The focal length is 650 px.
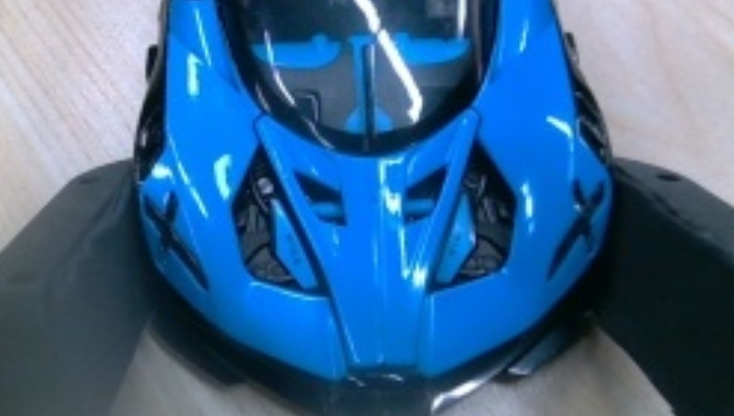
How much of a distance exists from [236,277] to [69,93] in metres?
0.068

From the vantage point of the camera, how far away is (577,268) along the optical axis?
8.1cm

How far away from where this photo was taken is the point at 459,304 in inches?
3.04

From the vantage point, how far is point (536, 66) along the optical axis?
87 millimetres

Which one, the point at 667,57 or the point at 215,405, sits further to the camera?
the point at 667,57

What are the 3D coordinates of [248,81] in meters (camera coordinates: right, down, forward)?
(-0.016, -0.017, 0.083)

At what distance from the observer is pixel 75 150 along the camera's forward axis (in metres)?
0.114

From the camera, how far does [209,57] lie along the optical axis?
0.277 ft

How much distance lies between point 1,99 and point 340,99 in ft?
0.250

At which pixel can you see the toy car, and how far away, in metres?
(367, 105), 0.082 metres

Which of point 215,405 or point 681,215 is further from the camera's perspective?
point 215,405

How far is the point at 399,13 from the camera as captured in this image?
85 mm

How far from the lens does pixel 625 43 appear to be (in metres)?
0.132

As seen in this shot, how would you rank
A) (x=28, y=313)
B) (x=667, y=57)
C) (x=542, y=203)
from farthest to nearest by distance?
1. (x=667, y=57)
2. (x=542, y=203)
3. (x=28, y=313)

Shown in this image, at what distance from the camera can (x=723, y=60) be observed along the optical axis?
0.132m

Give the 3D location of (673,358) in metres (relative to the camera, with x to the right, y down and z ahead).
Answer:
(0.034, 0.017, 0.077)
